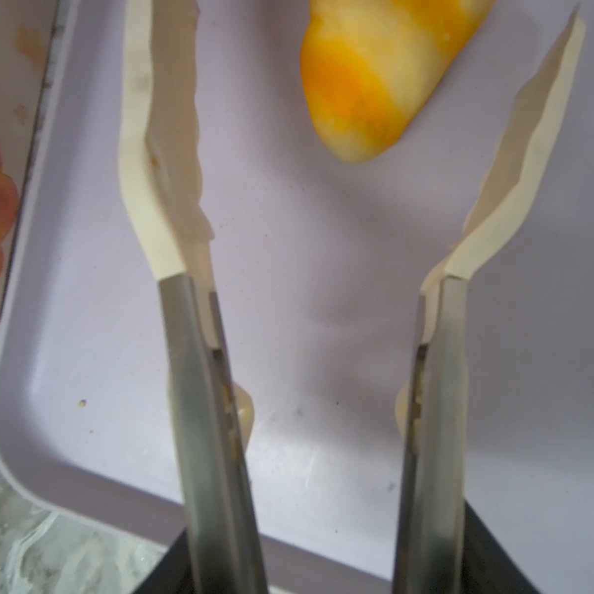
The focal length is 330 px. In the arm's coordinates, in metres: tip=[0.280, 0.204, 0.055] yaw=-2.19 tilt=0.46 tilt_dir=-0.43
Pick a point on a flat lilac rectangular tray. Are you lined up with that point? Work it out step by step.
Flat lilac rectangular tray: at (330, 246)
Spot straight below the gripper: (340, 428)
Error right in the image ~ -0.004 m
Error up in the image ~ 0.067 m
Image right, in the arm's axes = (cos(yaw), sin(yaw)) = (cos(-2.19), sin(-2.19)) = (-0.580, -0.814)
Image up, in the arm's axes = (-sin(yaw), cos(yaw)) = (0.814, -0.580)
Move = error right * image right + error up * image up = -0.004 * (-0.580, -0.814) + 0.067 * (0.814, -0.580) = (0.057, -0.036) m
New position = tip + move = (0.280, 0.204) + (0.057, -0.036) = (0.337, 0.168) m
Length of the move = sqrt(0.057**2 + (-0.036)**2) = 0.067 m
Lined up (within 0.02 m)? 0.067 >= 0.02, so no
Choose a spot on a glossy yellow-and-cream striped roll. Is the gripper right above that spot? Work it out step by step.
Glossy yellow-and-cream striped roll: at (380, 77)
Spot straight below the gripper: (340, 428)
Error right in the image ~ 0.014 m
Error up in the image ~ 0.111 m
Image right, in the arm's axes = (cos(yaw), sin(yaw)) = (cos(-2.19), sin(-2.19)) = (-0.580, -0.814)
Image up, in the arm's axes = (-sin(yaw), cos(yaw)) = (0.814, -0.580)
Move = error right * image right + error up * image up = 0.014 * (-0.580, -0.814) + 0.111 * (0.814, -0.580) = (0.082, -0.076) m
New position = tip + move = (0.280, 0.204) + (0.082, -0.076) = (0.362, 0.128) m
Length of the move = sqrt(0.082**2 + (-0.076)**2) = 0.112 m
Lined up (within 0.02 m)? 0.112 >= 0.02, so no
